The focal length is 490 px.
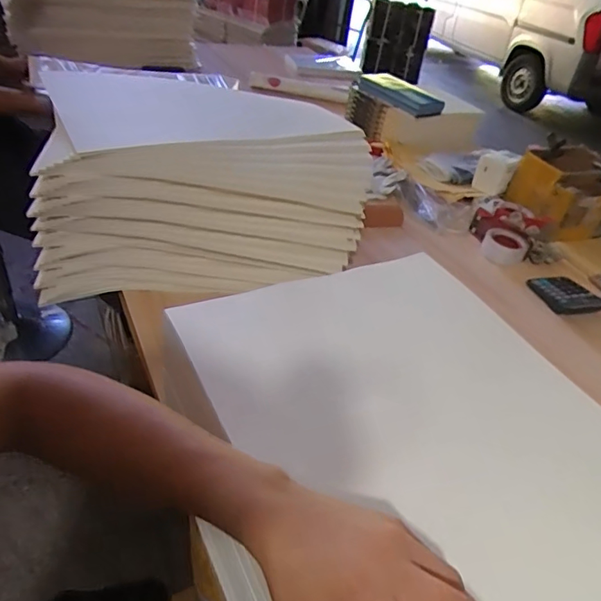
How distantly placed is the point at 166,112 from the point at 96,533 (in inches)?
44.51

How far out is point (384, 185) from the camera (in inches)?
50.52

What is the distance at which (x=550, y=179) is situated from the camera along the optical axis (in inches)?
49.15

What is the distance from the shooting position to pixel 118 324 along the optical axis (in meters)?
1.836

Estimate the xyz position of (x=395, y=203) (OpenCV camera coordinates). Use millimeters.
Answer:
(245, -248, 1258)

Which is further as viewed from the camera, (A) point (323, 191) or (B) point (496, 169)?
(B) point (496, 169)

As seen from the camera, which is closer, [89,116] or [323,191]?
[323,191]

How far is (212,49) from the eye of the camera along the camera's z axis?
7.015ft

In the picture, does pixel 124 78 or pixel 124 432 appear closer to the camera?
pixel 124 432

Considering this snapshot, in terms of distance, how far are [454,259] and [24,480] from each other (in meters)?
1.317

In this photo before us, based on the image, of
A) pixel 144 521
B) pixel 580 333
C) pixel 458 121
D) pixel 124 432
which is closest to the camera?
pixel 124 432

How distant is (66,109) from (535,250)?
1179 mm

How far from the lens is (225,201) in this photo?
0.800 metres

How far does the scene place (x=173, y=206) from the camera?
0.794 meters

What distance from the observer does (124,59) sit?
1.769 meters

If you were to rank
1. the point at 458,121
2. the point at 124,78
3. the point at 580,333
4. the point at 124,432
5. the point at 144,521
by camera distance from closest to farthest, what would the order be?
the point at 124,432 → the point at 580,333 → the point at 124,78 → the point at 144,521 → the point at 458,121

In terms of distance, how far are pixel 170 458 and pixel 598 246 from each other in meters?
1.238

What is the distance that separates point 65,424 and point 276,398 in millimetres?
180

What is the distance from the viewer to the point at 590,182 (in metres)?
1.163

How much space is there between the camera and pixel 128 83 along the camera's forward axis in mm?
1084

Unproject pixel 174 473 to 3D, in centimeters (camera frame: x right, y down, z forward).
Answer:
(-9.0, 12.3, 35.0)

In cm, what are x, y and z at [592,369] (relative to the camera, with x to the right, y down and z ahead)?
(56.4, 13.3, 94.6)

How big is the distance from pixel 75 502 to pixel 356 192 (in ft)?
3.863
